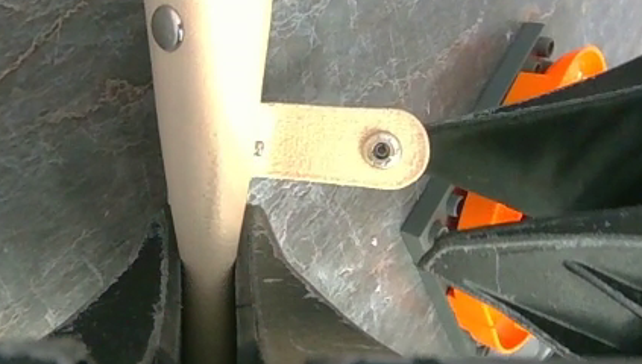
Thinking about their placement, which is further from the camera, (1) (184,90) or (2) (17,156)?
(2) (17,156)

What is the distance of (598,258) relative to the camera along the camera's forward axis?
179 millimetres

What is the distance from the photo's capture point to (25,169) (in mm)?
134

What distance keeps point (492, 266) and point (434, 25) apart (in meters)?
0.113

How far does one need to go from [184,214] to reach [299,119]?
0.032 meters

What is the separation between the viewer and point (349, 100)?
22.6 centimetres

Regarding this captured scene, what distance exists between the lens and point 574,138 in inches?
8.51

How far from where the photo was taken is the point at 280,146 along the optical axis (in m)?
0.125

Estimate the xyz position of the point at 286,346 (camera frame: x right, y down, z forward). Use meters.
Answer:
(-0.004, 0.019, 0.077)

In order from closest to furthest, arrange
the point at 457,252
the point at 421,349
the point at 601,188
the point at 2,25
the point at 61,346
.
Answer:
the point at 61,346, the point at 2,25, the point at 457,252, the point at 601,188, the point at 421,349

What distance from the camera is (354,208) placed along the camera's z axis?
247 mm

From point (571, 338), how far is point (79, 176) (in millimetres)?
141

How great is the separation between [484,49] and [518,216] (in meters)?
0.075

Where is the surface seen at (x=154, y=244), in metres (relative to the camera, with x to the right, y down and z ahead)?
(-0.030, 0.011, 0.115)

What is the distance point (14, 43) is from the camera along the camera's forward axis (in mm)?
124

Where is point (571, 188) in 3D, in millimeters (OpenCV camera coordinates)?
(80, 2, 230)

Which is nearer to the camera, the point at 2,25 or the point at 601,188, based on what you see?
the point at 2,25

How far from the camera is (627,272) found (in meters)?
0.182

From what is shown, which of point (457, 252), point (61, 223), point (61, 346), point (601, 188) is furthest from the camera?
point (601, 188)

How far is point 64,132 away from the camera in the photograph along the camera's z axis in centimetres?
13.9

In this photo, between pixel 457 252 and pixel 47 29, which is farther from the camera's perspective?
pixel 457 252
